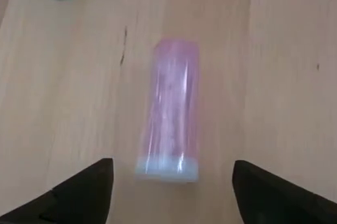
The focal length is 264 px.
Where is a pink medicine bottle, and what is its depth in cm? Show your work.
Pixel: (170, 109)
Edge pixels: (167, 180), (168, 40)
Size in the image = sqrt((168 - 167)^2 + (180 - 40)^2) = 140 px
True size: about 7.3 cm
Depth = focal length * true size / size in the image = 264 * 7.3 / 140 = 13.8 cm
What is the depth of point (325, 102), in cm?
12.8
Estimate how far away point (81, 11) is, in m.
0.147
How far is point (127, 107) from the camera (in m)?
0.132
